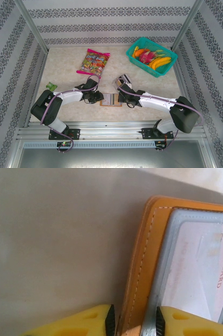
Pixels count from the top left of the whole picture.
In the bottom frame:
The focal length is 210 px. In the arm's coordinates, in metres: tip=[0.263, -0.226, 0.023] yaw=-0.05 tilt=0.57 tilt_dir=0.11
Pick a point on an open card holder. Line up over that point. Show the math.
Open card holder: at (137, 269)
Going straight down, the gripper lands at: (135, 315)
Error right in the image ~ -0.001 m
Error up in the image ~ 0.025 m
Image right, in the arm's axes = (cos(yaw), sin(yaw)) = (cos(-0.05), sin(-0.05)) = (0.999, -0.050)
Image up, in the arm's axes = (-sin(yaw), cos(yaw)) = (0.050, 0.999)
Move = error right * image right + error up * image up = -0.001 * (0.999, -0.050) + 0.025 * (0.050, 0.999) = (0.000, 0.025) m
New position = tip + move = (0.263, -0.226) + (0.000, 0.025) = (0.263, -0.201) m
Distance to move = sqrt(0.000**2 + 0.025**2) = 0.025 m
Already lined up (within 0.02 m)? 0.025 >= 0.02, so no
